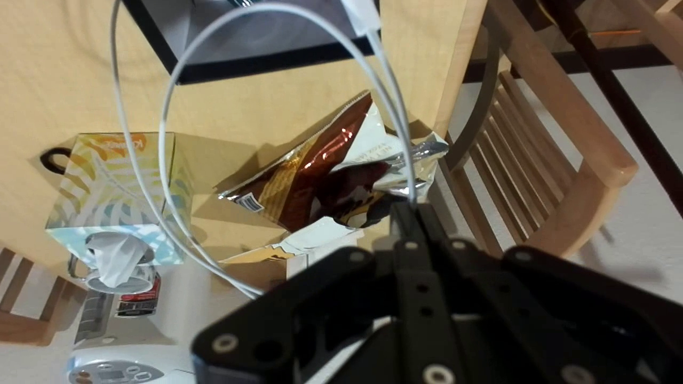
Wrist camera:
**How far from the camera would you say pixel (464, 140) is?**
926 mm or so.

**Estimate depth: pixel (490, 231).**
Around 901 mm.

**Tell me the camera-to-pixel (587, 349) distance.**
Looks like 75 mm.

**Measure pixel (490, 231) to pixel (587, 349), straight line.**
Estimated: 877 mm.

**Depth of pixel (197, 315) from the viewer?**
731 mm, roughly.

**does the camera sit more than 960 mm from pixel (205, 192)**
No.

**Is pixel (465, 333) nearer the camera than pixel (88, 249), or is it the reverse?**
Pixel (465, 333) is nearer.

